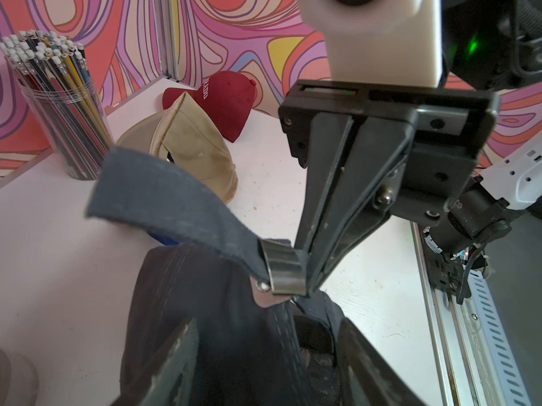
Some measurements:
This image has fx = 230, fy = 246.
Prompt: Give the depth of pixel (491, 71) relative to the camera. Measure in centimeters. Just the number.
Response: 16.2

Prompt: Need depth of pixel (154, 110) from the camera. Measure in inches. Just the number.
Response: 21.8

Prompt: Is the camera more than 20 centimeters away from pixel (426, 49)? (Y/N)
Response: N

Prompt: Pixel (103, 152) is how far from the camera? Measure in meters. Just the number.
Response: 0.381

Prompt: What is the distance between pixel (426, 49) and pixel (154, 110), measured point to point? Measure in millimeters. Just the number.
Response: 593

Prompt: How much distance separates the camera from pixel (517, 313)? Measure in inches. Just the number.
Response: 16.3

